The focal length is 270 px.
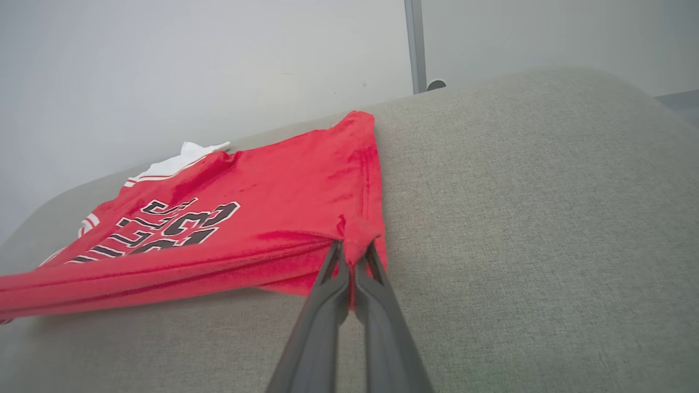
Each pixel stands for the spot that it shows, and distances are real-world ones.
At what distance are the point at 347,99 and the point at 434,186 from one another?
0.42 m

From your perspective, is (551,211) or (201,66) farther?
(201,66)

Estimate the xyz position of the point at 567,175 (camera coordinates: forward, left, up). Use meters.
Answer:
(0.231, -0.190, 0.037)

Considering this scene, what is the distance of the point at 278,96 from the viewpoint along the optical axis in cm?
59.4

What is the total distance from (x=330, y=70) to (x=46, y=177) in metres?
0.90

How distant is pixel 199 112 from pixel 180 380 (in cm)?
59.7

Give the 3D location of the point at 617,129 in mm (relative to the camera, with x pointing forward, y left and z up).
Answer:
(255, -265, 87)

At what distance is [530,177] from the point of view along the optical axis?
0.24m

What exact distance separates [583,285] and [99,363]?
0.39m

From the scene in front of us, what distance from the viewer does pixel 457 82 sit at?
2.029 ft

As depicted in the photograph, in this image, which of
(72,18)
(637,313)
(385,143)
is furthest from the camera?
(72,18)

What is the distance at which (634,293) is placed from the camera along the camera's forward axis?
0.541ft

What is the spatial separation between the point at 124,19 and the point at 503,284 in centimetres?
74.4

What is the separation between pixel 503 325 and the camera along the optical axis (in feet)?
0.57

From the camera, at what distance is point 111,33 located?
1.646ft

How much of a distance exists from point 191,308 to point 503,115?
376mm

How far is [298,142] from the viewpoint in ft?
1.17

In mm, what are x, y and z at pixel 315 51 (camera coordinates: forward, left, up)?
(529, 66, 330)

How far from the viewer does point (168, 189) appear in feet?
1.11

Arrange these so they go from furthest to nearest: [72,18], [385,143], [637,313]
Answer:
[72,18]
[385,143]
[637,313]

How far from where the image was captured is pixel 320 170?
0.30 m

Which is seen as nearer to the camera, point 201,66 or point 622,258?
point 622,258

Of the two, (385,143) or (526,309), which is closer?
(526,309)
